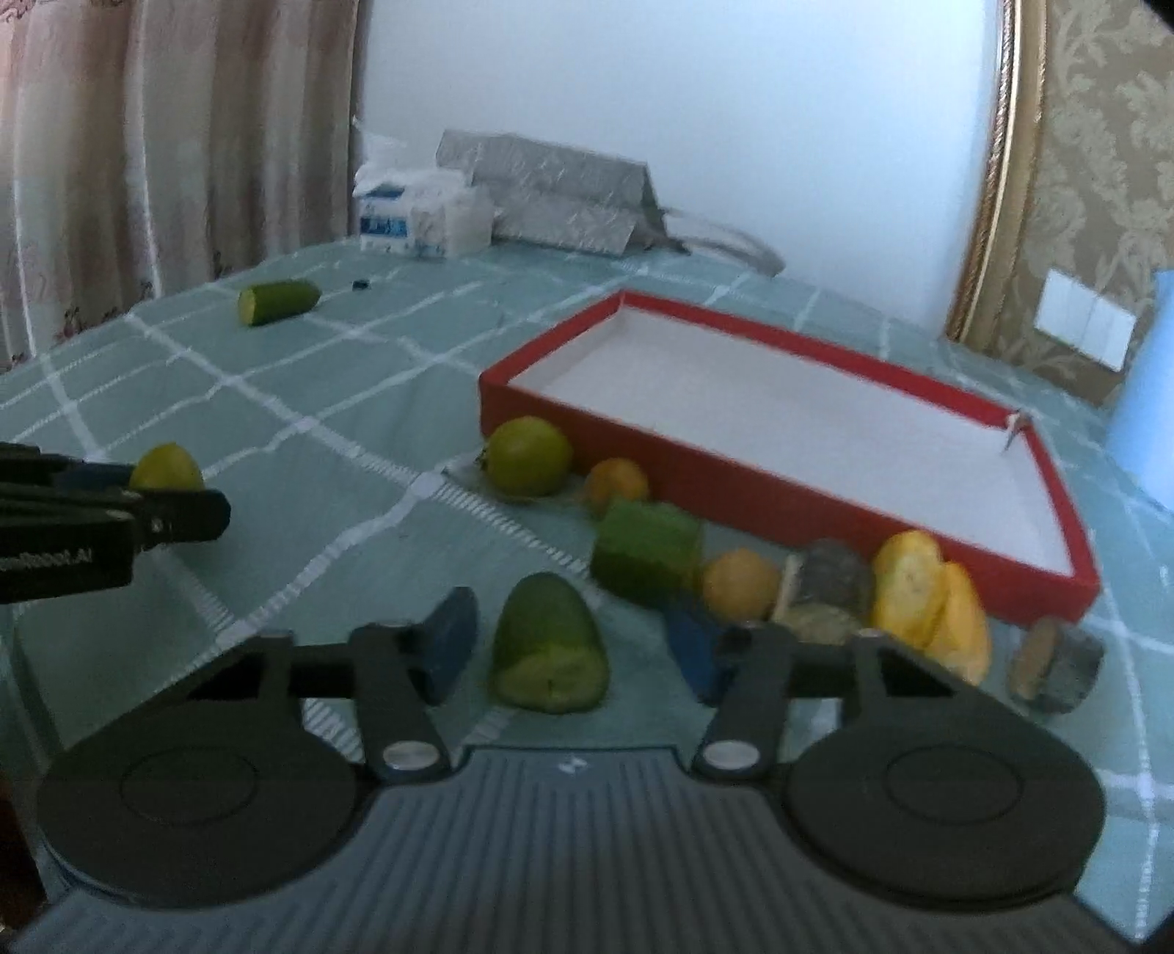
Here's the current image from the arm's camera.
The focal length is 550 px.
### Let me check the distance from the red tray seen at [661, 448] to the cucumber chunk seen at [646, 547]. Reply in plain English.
Estimated: 6.1cm.

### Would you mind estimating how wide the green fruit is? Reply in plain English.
3.7cm wide.

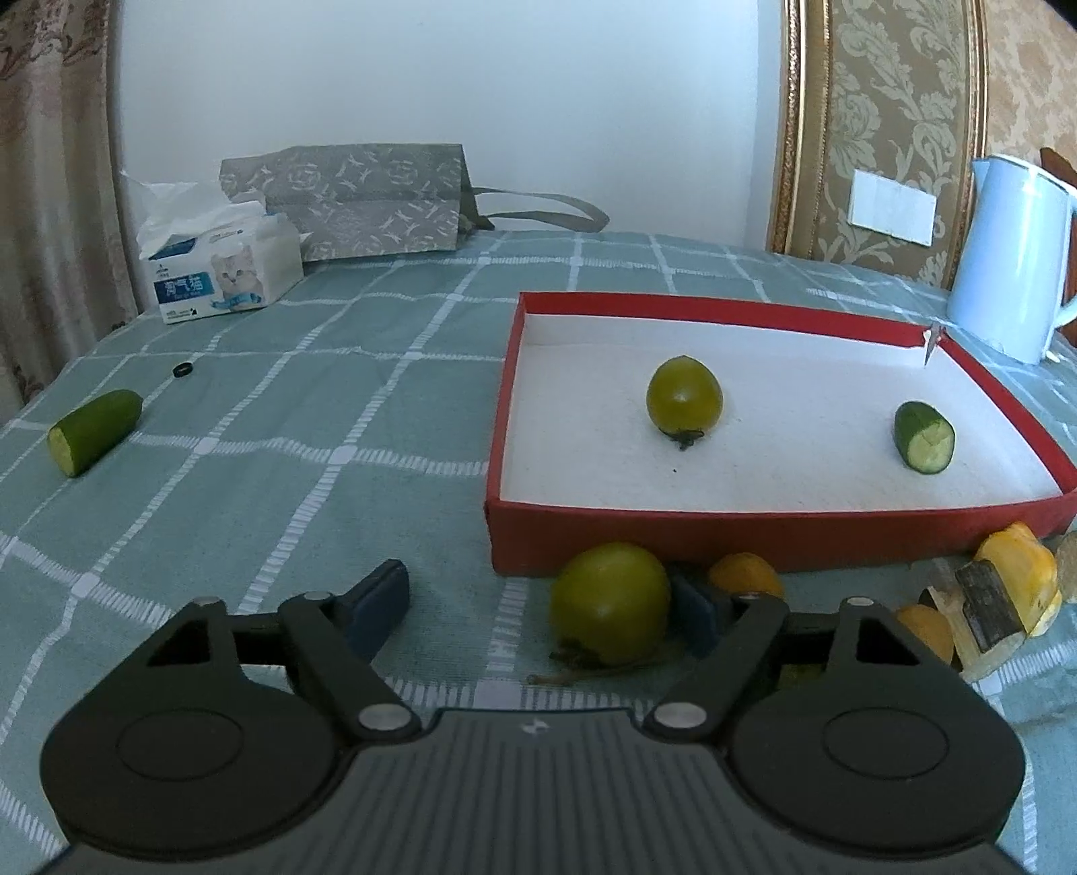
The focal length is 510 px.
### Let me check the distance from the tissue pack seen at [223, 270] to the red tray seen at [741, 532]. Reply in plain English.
Estimated: 44.0cm.

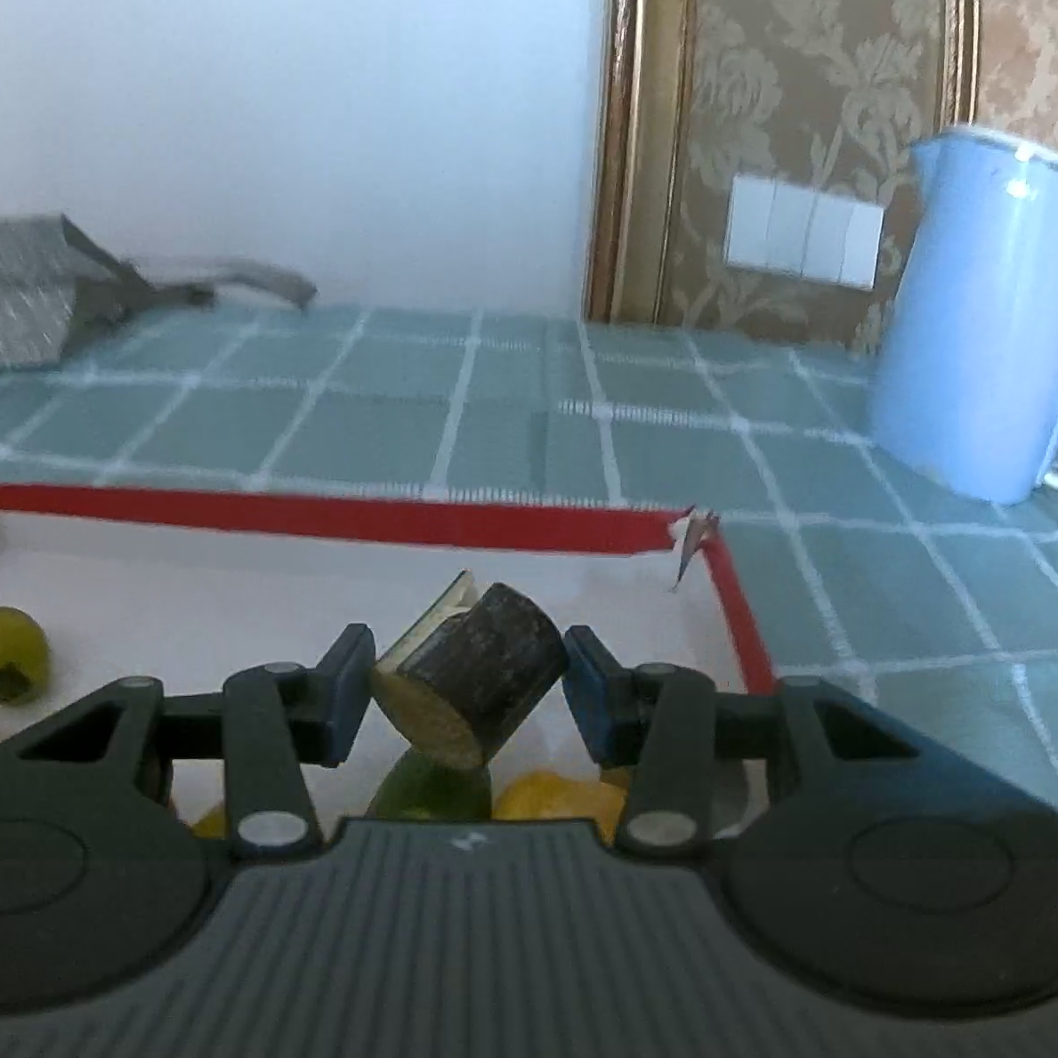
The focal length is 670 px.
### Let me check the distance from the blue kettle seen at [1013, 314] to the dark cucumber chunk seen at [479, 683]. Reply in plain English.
Estimated: 39.8cm.

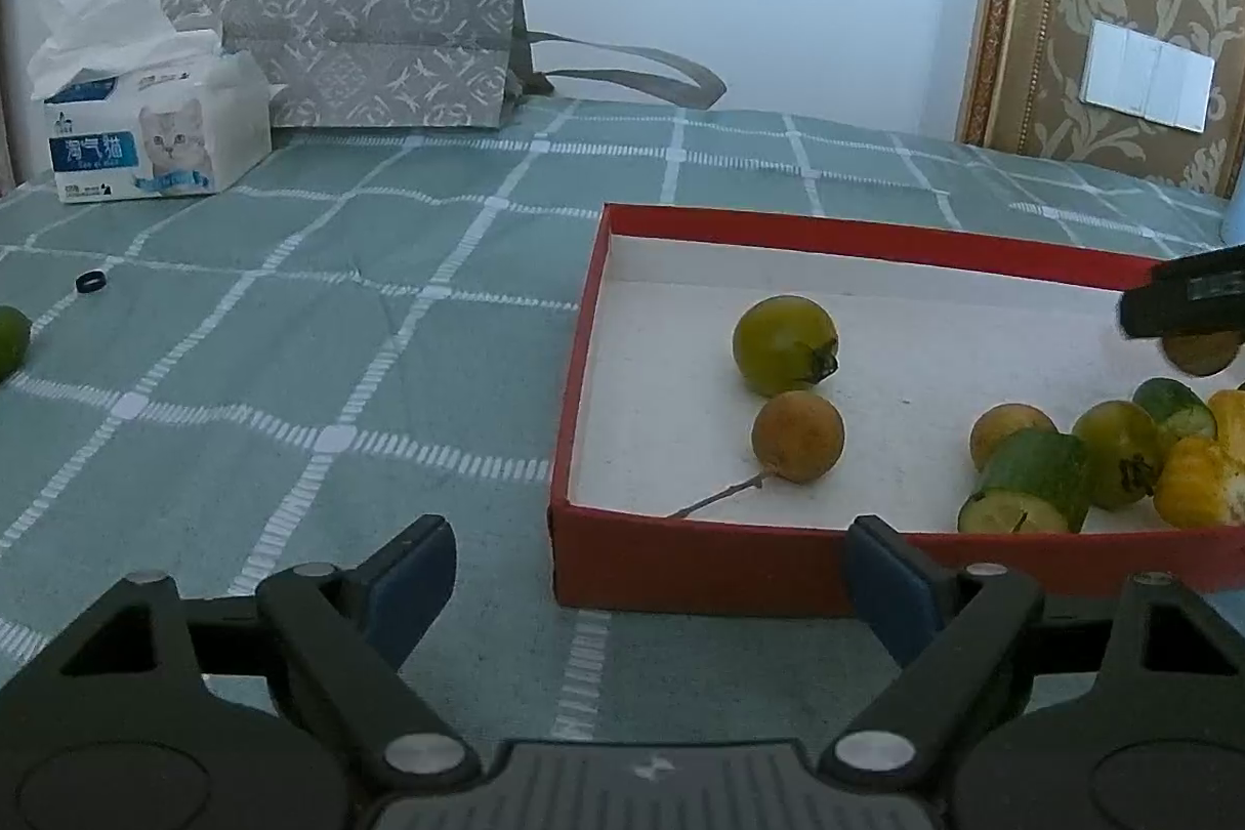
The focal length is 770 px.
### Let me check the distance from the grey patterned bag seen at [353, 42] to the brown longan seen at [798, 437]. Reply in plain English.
Estimated: 44.2cm.

